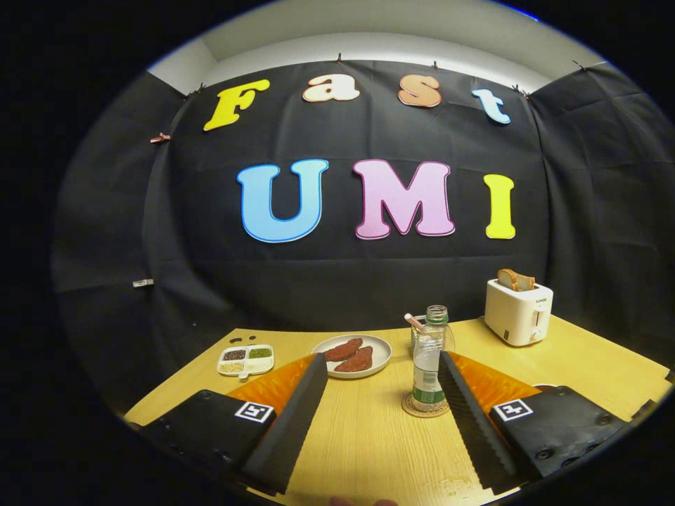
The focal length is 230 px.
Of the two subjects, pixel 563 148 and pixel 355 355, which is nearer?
pixel 355 355

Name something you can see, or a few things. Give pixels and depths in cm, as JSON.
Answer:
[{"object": "coaster", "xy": [425, 408], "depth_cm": 26.9}, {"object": "bottle", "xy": [428, 365], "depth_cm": 26.0}]

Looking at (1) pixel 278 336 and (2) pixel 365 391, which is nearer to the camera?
(2) pixel 365 391

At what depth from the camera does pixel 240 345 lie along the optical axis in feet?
1.949

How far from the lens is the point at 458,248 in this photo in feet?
2.329

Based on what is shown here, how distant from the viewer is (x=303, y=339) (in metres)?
0.630

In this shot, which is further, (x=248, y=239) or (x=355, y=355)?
(x=248, y=239)

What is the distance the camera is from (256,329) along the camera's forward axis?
0.734m

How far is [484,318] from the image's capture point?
61.5 centimetres

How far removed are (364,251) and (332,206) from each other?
18.9 cm

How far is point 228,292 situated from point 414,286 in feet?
2.092

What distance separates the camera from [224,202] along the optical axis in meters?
0.712

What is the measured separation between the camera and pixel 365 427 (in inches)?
10.19

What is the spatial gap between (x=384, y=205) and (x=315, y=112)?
19.38 inches

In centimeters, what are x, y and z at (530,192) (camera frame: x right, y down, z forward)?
(82.7, -32.8, 72.2)

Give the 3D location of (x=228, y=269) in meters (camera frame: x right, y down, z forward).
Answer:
(-0.376, 0.058, 0.721)

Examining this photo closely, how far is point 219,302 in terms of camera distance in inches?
29.46

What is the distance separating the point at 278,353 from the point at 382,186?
0.643m
